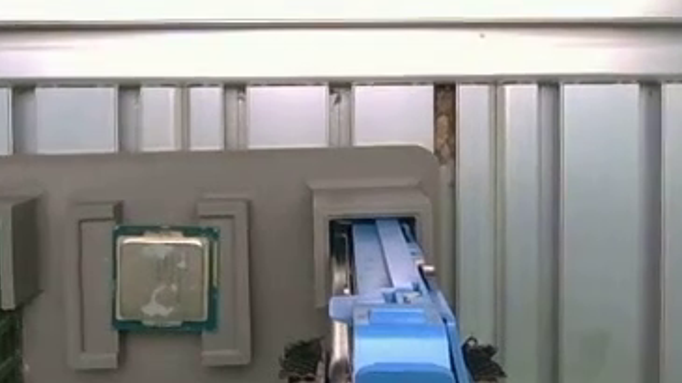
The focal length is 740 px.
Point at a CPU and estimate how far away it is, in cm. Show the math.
Location: (161, 279)
Edge pixels: (113, 279), (219, 279)
Size in the image = 219 - 113 = 106 px
Real size ≈ 3.7 cm
Depth = focal length * real size / size in the image = 740 * 3.7 / 106 = 25.8 cm
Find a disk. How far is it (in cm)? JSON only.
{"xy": [385, 277], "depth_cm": 17.7}
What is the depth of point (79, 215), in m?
0.26
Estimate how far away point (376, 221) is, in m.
0.24
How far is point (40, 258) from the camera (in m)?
0.26
